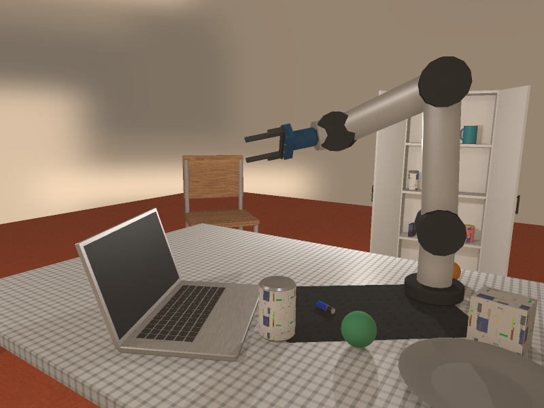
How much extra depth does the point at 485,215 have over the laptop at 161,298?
149.3 cm, approximately.
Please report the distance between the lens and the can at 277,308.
The camera is 75.0 cm from the can at 277,308.
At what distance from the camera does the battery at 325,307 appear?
89.6 cm, roughly.
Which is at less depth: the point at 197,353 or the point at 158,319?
Looks like the point at 197,353.
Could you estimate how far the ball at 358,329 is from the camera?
It's roughly 72.1 cm from the lens.
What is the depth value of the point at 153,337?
Roughly 75.4 cm from the viewpoint.
